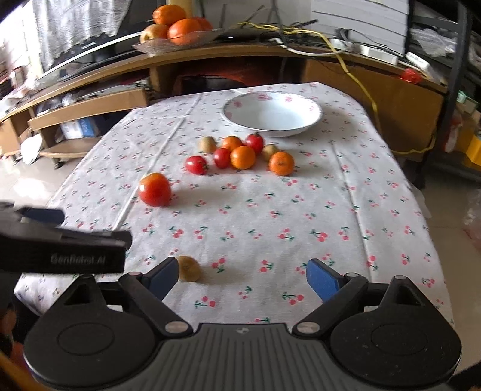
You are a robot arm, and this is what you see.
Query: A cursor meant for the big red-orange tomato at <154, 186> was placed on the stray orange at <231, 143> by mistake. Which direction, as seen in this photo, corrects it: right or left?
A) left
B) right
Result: A) left
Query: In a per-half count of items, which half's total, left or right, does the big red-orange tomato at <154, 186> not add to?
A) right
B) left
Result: A) right
